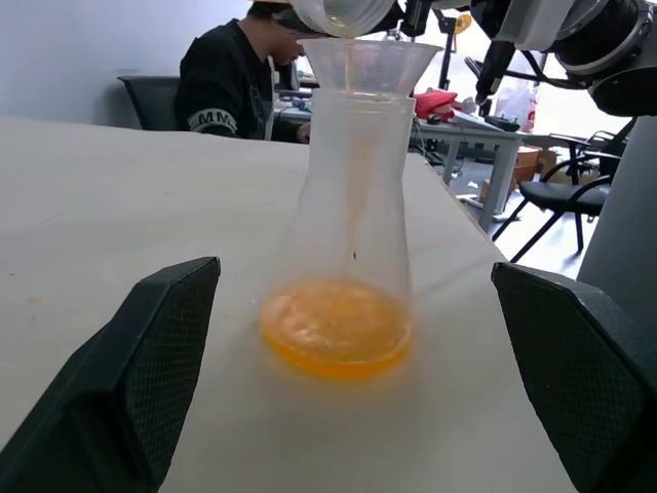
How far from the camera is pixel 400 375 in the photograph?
0.216m

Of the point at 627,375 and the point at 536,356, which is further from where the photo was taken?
the point at 536,356

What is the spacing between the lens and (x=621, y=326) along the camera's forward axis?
64 mm

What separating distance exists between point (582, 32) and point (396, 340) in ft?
0.882

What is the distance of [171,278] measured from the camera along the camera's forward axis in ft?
0.252

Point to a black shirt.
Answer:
(230, 83)

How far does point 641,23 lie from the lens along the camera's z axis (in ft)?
0.973

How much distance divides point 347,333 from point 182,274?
0.537 ft

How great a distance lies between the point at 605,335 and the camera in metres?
0.063

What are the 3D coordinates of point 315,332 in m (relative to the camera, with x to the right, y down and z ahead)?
(-0.005, 0.048, 0.231)

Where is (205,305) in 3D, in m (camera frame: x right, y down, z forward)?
(-0.027, 0.013, 0.093)

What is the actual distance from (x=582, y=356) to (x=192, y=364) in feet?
0.236

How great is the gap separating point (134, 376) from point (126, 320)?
1.0 centimetres

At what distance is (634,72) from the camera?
310mm

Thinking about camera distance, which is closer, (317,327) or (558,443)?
(558,443)

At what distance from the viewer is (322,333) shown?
231 millimetres

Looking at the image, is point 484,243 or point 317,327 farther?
point 484,243

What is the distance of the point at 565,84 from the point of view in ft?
1.182

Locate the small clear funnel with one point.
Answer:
[370, 64]

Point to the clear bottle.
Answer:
(350, 204)
